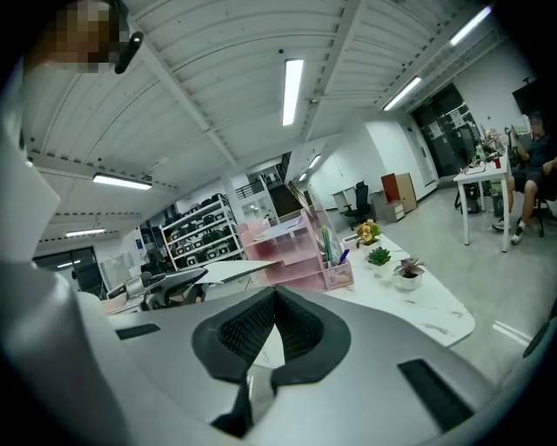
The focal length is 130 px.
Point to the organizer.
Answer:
(291, 248)

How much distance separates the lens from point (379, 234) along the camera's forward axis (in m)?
0.448

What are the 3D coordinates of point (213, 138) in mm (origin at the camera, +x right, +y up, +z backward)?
(-1130, 1463, -1967)

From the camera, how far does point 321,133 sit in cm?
332.1

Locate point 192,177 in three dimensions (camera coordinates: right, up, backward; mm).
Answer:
(-2358, 1209, -3189)

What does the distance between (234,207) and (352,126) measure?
152.32 inches

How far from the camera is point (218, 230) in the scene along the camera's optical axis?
3121 mm

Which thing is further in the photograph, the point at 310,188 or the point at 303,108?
the point at 310,188

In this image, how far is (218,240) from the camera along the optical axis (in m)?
3.043

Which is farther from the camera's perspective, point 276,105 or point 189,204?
point 189,204

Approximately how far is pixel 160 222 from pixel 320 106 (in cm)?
572.7

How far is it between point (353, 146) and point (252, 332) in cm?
424.0

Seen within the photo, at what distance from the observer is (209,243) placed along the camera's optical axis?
3098 millimetres

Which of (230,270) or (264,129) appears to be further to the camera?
(264,129)

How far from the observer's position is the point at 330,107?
227.1cm

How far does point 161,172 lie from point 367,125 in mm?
4983

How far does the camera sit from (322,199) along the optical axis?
4664 mm

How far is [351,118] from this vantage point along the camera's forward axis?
2.683 metres
